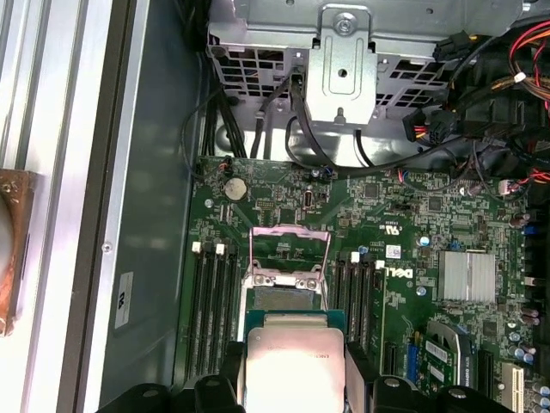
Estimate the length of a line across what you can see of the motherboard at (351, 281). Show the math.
True size ≈ 30.1 cm
Edge pixels: (185, 269), (524, 295)
Size in the image = sqrt((524 - 185)^2 + (295 - 269)^2) = 340 px
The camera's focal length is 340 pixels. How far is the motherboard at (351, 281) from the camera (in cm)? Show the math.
Distance from the camera = focal length * true size / size in the image = 340 * 30.1 / 340 = 30.1 cm
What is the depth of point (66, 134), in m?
0.343
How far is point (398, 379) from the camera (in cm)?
11.0
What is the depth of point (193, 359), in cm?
29.5
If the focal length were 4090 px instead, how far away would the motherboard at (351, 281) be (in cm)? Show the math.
Distance from the camera = focal length * true size / size in the image = 4090 * 30.1 / 340 = 362.1 cm
